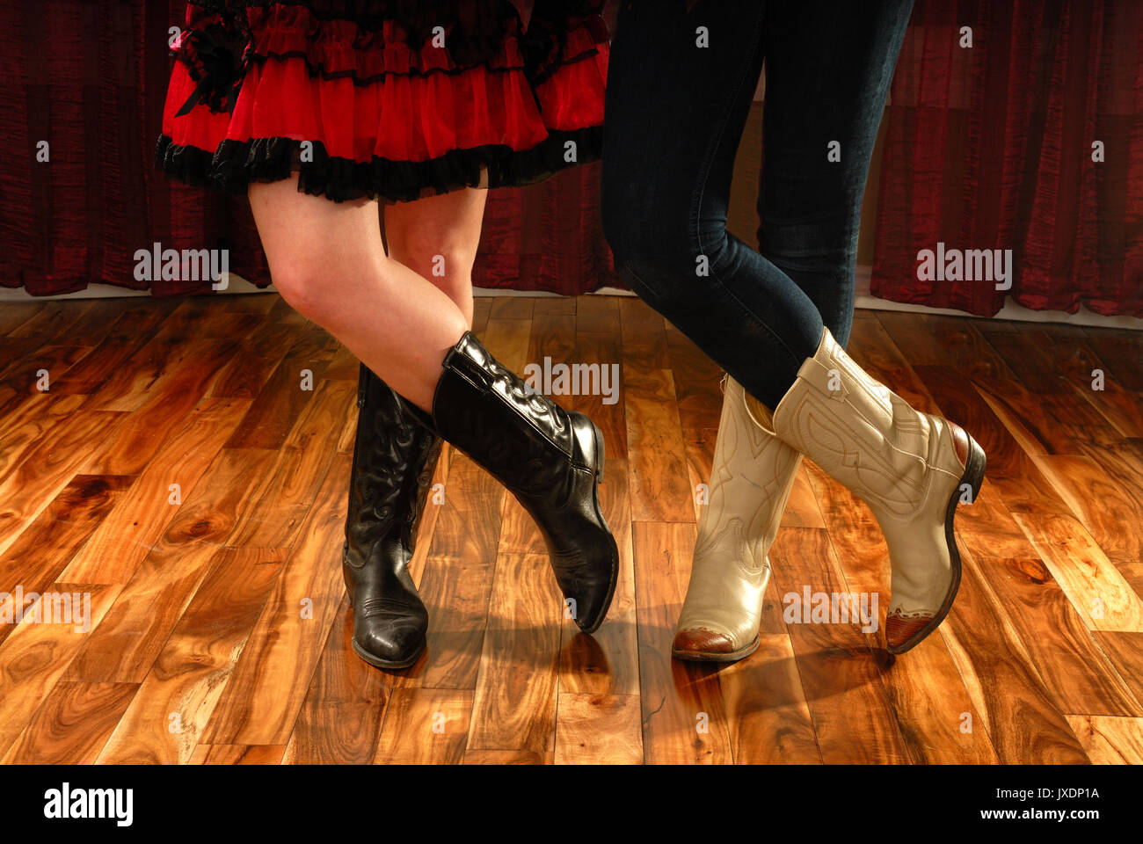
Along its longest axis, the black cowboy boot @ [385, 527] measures 0.34 m.
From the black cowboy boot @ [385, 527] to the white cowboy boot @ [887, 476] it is 0.60 m.
